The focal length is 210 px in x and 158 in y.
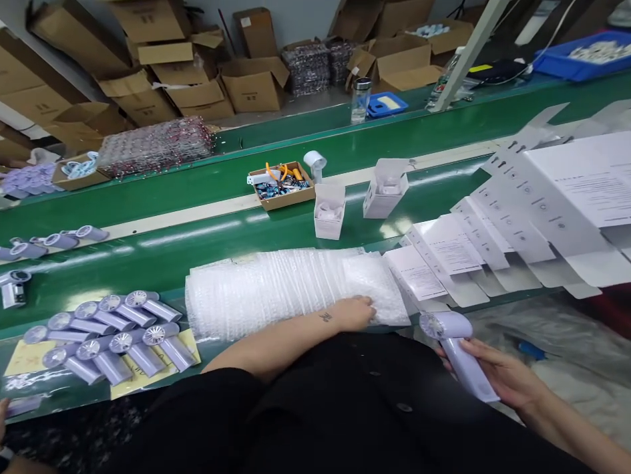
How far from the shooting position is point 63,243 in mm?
676

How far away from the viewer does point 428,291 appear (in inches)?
20.35

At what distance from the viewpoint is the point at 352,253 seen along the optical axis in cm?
61.5

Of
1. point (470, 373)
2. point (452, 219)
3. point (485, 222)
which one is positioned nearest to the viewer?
point (470, 373)

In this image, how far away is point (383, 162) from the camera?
534 mm

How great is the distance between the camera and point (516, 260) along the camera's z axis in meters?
0.46

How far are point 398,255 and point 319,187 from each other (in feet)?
1.00

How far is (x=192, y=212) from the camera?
2.489 feet

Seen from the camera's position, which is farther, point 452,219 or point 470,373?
point 452,219

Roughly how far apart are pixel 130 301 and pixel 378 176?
79.1 centimetres

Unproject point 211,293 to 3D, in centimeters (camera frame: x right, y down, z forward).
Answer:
(-27.1, 19.4, 52.4)

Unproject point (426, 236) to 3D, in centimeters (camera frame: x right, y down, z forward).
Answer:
(25.6, -0.2, 51.0)

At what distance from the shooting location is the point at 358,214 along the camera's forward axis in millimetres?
764

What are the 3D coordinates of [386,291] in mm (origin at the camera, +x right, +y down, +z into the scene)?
(175, 180, 543)

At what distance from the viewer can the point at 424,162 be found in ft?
2.68

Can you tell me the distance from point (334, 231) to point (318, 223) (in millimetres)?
59

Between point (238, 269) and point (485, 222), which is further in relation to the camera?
point (238, 269)

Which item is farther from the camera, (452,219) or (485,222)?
(452,219)

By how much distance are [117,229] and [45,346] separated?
500 mm

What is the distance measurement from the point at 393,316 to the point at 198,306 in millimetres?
484

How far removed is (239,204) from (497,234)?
0.71m

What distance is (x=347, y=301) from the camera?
453mm

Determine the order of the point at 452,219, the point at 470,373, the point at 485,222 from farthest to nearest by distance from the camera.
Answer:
the point at 452,219 > the point at 485,222 > the point at 470,373
